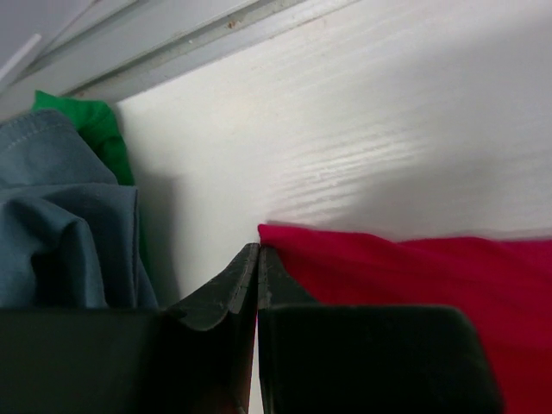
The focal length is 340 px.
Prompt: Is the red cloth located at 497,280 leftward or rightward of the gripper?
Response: right

